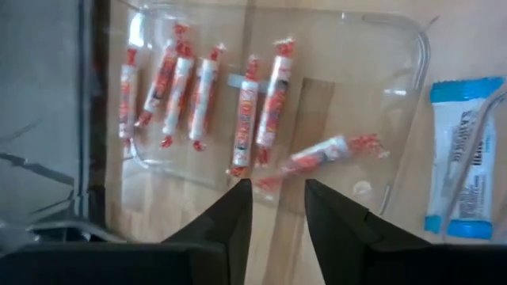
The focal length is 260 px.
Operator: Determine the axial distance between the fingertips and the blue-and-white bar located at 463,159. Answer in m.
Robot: 0.039 metres
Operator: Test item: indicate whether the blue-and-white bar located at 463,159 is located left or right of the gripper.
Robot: right
